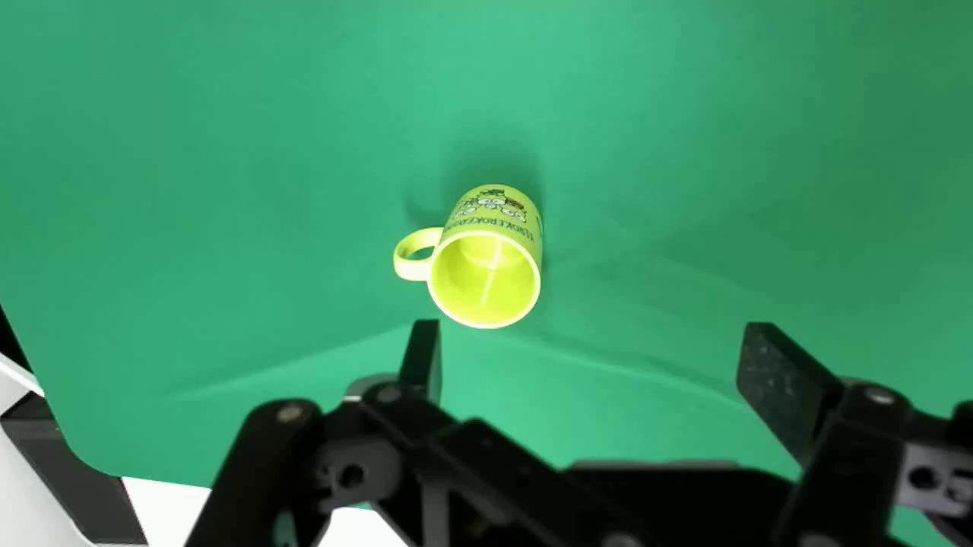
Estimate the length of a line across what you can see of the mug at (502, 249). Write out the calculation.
True size ≈ 11.1 cm
Edges: (433, 300), (541, 221)
Size in the image = √((541 - 433)² + (300 - 221)²) = 134 px
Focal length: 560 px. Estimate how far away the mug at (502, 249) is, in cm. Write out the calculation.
Distance = focal length × true size / size in the image = 560 × 11.1 / 134 = 46.4 cm
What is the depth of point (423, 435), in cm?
9.8
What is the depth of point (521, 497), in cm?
8.0
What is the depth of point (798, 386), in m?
0.13
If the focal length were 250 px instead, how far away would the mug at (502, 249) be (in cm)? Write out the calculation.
Distance = focal length × true size / size in the image = 250 × 11.1 / 134 = 20.7 cm
